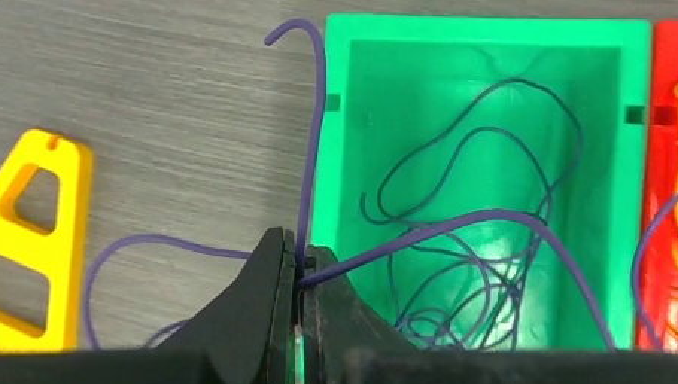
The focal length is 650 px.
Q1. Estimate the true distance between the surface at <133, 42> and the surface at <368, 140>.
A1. roughly 141 mm

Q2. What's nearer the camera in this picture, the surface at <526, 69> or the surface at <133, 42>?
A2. the surface at <526, 69>

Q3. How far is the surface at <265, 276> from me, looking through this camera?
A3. roughly 115 mm

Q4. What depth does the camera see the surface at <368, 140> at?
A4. roughly 321 mm

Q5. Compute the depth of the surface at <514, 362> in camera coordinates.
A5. roughly 35 mm

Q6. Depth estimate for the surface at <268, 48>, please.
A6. roughly 335 mm

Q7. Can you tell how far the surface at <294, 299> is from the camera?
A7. roughly 121 mm

